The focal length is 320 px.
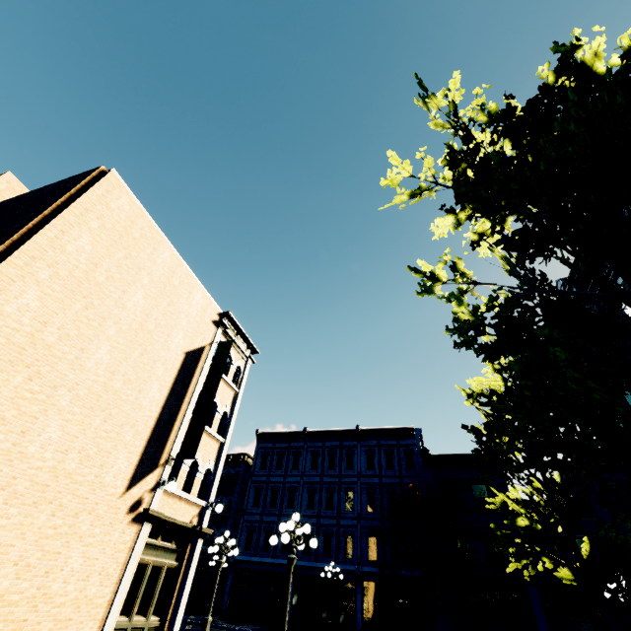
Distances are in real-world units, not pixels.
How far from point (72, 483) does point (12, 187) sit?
12608 millimetres

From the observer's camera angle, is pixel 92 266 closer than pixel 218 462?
Yes

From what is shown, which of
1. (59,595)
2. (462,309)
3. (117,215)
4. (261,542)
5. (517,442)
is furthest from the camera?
(261,542)

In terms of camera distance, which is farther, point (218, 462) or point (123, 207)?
point (218, 462)

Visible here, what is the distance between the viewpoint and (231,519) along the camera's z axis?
27.9 meters

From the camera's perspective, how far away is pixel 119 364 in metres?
9.72

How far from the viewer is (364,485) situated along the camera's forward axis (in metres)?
25.7

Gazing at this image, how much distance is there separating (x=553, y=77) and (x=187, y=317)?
1269 centimetres

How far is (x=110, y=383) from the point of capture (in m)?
9.36

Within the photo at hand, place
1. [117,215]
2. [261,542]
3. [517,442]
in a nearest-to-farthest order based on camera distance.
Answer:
[117,215] < [517,442] < [261,542]

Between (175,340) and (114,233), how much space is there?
4.24 m

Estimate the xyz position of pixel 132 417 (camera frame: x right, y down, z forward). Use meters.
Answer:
(-5.73, 3.20, 9.89)

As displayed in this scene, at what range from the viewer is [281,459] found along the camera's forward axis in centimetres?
2928

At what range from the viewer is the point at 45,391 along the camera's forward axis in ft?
25.3

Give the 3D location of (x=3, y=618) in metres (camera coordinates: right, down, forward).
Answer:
(-6.34, 6.16, 6.41)

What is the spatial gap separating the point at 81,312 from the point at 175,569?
9.33m

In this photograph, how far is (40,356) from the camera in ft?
25.3

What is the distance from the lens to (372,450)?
2728 cm

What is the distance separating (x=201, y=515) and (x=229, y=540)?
282 cm

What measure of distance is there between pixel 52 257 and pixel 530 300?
1153 centimetres

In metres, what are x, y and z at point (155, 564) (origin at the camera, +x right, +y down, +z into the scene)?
(-5.20, 8.08, 10.24)

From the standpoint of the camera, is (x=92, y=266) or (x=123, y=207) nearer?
(x=92, y=266)

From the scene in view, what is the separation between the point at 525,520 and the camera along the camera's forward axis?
9914 millimetres
